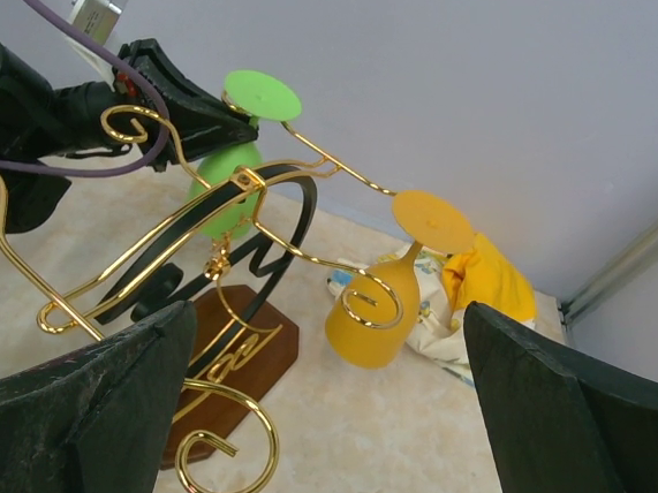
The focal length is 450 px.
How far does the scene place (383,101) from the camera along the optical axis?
2.060 feet

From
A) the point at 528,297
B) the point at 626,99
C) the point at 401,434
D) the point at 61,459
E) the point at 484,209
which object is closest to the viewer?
the point at 61,459

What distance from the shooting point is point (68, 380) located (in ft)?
0.27

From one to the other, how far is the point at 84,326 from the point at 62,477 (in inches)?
5.90

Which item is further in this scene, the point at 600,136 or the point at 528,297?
the point at 528,297

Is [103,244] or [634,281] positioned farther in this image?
[634,281]

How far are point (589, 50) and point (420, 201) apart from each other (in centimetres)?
33.8

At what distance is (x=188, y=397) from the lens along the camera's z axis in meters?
0.46

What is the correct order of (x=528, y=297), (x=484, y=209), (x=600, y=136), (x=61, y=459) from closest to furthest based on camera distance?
1. (x=61, y=459)
2. (x=600, y=136)
3. (x=528, y=297)
4. (x=484, y=209)

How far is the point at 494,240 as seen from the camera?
745 mm

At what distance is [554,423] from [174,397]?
10.1 cm

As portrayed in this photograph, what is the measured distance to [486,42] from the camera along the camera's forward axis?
54.9cm

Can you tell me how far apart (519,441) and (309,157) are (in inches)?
25.15

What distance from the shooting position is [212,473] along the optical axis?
1.423ft

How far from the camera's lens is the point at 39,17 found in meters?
0.65

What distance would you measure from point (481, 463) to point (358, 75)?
1.689 feet

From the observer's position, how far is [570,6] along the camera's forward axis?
50.5 cm

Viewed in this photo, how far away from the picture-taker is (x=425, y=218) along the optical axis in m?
0.38

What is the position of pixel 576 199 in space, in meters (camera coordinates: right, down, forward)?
(0.373, -0.070, 0.665)

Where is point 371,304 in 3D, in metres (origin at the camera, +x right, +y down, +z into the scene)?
(0.040, 0.054, 0.421)

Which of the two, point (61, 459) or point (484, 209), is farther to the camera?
point (484, 209)

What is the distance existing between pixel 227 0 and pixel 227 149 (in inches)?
10.13

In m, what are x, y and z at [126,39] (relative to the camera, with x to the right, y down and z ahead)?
(-0.286, -0.292, 0.641)
